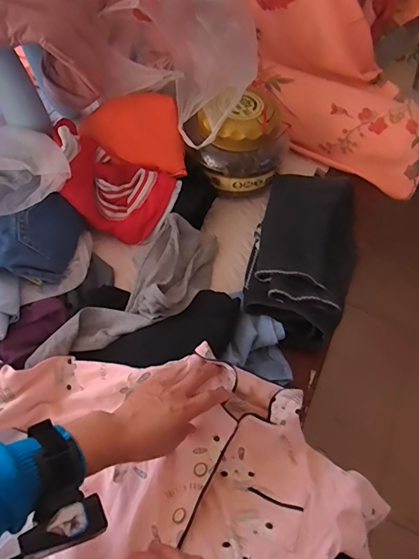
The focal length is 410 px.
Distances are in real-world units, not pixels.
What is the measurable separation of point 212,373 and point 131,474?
15.1 centimetres

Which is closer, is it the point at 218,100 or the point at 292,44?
the point at 218,100

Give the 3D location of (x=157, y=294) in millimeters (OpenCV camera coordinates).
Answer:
(-74, 21, 587)

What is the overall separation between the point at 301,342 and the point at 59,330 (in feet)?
1.174

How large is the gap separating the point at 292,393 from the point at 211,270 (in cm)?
25.3

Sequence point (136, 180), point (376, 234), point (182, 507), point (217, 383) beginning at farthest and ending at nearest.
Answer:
1. point (376, 234)
2. point (136, 180)
3. point (217, 383)
4. point (182, 507)

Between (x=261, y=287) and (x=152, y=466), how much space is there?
29.4 cm

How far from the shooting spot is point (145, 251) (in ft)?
2.217

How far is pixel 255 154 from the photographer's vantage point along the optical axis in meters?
0.779

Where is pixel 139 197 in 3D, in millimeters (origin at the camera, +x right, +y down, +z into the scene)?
(-120, -142, 705)

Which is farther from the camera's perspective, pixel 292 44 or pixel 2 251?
pixel 292 44

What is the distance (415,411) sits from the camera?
1.240m

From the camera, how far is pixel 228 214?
2.560ft

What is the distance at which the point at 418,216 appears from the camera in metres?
1.739

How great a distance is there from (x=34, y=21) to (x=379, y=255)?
1.284 metres

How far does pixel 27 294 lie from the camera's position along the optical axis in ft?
2.012

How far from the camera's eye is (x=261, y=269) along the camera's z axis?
0.634 metres

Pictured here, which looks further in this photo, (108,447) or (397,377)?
(397,377)

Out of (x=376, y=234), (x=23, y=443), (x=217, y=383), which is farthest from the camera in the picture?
(x=376, y=234)

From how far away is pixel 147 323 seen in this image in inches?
23.37

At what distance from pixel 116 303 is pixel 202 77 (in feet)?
1.355

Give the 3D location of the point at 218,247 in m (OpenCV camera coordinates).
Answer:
(0.015, -0.057, 0.731)

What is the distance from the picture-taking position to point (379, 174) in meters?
0.804
